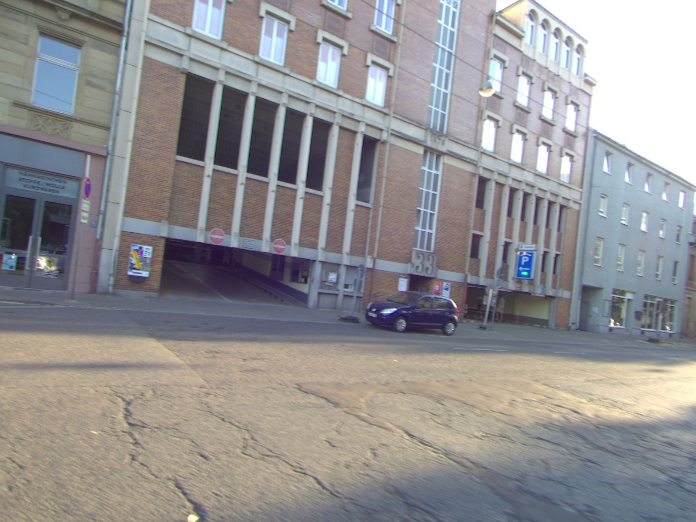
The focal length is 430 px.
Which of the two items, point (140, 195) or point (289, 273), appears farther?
point (289, 273)

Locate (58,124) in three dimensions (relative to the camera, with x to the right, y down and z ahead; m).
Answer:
(-9.15, -4.15, 13.30)

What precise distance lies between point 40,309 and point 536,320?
2933 centimetres

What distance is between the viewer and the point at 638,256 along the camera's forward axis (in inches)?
1360

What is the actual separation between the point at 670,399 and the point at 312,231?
13.3 metres

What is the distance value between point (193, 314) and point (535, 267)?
19653mm

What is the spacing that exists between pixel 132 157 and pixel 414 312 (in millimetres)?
11326

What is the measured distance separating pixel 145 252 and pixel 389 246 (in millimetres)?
10896

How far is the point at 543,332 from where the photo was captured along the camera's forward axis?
86.3 feet

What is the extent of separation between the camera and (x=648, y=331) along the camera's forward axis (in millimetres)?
36175

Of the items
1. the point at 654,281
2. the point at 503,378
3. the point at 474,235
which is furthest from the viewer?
the point at 654,281

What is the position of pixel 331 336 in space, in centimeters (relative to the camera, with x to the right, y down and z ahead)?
(-46, 193, 1137)

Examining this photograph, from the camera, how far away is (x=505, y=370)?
368 inches

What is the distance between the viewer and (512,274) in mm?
26041

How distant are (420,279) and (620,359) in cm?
977

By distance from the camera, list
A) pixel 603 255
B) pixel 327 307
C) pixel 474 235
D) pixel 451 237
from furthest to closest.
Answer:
pixel 603 255 → pixel 474 235 → pixel 451 237 → pixel 327 307

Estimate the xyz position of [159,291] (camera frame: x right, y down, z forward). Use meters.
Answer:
(-6.75, 1.04, 15.12)

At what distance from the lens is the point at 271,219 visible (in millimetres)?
17229

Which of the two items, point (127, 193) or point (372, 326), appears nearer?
point (127, 193)

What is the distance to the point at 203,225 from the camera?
15747 millimetres

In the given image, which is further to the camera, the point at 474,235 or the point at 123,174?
the point at 474,235

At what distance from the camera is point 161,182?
590 inches

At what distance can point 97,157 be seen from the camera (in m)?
13.8
